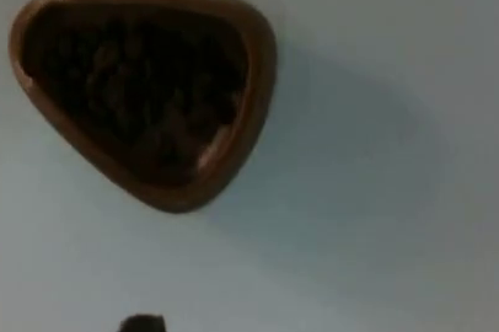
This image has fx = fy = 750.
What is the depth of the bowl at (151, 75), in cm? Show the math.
Physical span ≈ 9.0 cm
Edge pixels: (10, 56), (264, 120)
Apparent span = √((264 − 10)² + (120 − 56)²) = 262 px
Depth = focal length × physical span / apparent span = 750 × 9.0 / 262 = 25.8 cm
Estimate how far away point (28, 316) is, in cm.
28.1
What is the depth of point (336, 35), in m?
0.27
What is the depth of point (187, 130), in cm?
25.7
